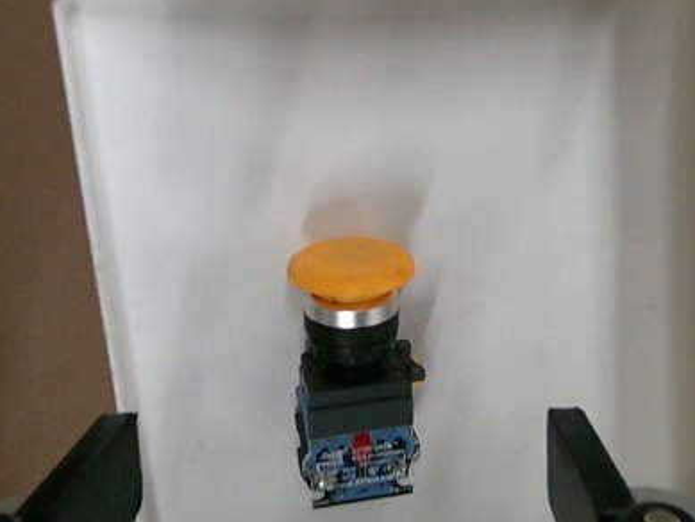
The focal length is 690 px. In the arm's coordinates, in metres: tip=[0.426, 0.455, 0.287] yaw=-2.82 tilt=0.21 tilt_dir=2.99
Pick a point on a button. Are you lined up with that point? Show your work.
Button: at (351, 356)
Going straight down, the gripper lands at: (322, 332)
Error right in the picture ≈ 0.009 m
Error up in the picture ≈ -0.009 m
Picture right, in the arm's axes = (cos(yaw), sin(yaw)) = (cos(-2.82), sin(-2.82)) = (-0.949, -0.316)
Picture up, in the arm's axes = (-sin(yaw), cos(yaw)) = (0.316, -0.949)
Move = error right × picture right + error up × picture up = 0.009 × (-0.949, -0.316) + (-0.009) × (0.316, -0.949) = (-0.011, 0.006) m
New position = tip + move = (0.426, 0.455) + (-0.011, 0.006) = (0.415, 0.461) m
Distance to move = √((-0.011)² + 0.006²) = 0.013 m
Lined up (within 0.02 m)? 0.013 < 0.02, so yes
